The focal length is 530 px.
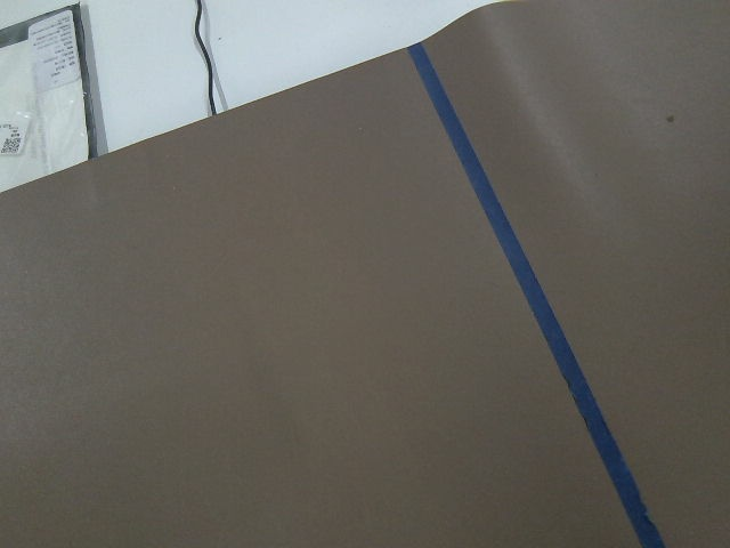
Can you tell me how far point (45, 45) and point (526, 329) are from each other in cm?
53.3

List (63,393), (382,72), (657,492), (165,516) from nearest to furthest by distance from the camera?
(657,492) → (165,516) → (63,393) → (382,72)

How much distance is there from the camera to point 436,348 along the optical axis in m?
0.293

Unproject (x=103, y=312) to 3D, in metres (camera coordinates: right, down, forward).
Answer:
(-0.159, 0.021, 0.321)

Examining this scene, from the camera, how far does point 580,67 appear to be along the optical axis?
339 mm

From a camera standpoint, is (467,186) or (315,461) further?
(467,186)

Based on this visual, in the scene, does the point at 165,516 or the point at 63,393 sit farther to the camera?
the point at 63,393

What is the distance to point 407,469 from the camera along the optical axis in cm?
27.5

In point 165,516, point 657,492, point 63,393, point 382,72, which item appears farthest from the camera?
point 382,72

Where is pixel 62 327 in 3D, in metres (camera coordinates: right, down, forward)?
(-0.184, 0.030, 0.321)

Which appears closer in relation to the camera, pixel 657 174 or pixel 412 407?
pixel 412 407

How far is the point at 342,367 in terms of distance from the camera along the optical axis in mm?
296

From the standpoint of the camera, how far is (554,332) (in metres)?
0.288

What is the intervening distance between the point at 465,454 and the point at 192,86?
40.5 centimetres

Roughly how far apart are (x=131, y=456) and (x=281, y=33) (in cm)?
38.9

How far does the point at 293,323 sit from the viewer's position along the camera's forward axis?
307mm

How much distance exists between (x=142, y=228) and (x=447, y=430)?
0.733ft

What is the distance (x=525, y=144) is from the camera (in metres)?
0.326

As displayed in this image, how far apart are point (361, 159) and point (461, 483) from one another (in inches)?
7.80

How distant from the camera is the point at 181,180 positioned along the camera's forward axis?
1.131 feet

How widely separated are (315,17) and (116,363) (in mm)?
362

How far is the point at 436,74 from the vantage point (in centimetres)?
34.9

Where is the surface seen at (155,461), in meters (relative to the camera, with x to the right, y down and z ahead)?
(-0.115, 0.101, 0.290)
